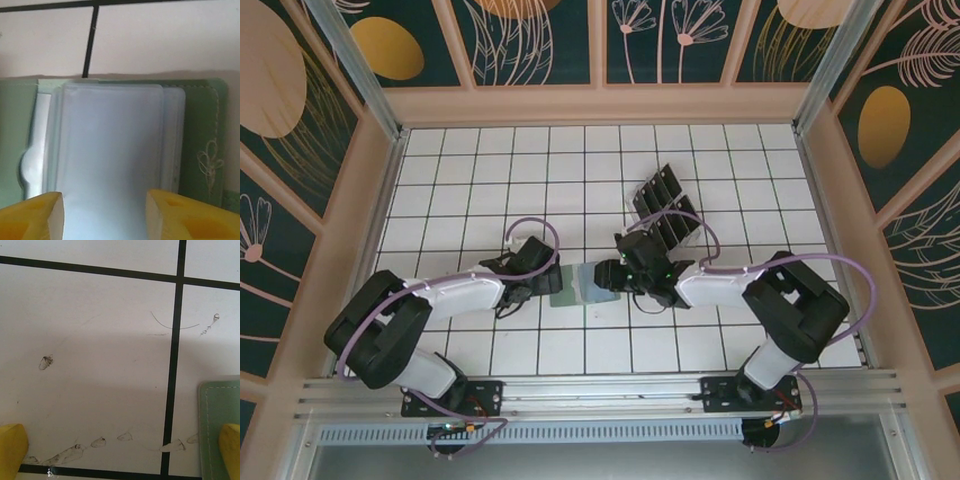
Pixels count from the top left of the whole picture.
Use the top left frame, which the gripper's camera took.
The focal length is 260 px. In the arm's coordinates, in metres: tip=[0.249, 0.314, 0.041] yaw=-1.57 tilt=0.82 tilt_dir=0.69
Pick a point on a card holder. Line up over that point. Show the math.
Card holder: at (202, 138)
Where the gripper would land: (130, 194)
Gap right in the picture: about 0.028 m
Gap up in the picture: about 0.023 m
Picture right, in the arm's axes = (cos(yaw), sin(yaw)) = (cos(-1.57), sin(-1.57)) = (0.001, -1.000)
Picture up, in the arm's axes = (-sin(yaw), cos(yaw)) = (1.000, 0.001)
Move = gap right * picture right + gap up * picture up = 0.028 * (0.001, -1.000) + 0.023 * (1.000, 0.001) = (0.023, -0.028) m
New position = tip + move = (0.249, 0.314) + (0.023, -0.028) = (0.272, 0.286) m
Length of the move = sqrt(0.023^2 + (-0.028)^2) = 0.036 m
Lined up to begin with (within 0.02 m)? 0.036 >= 0.02, so no
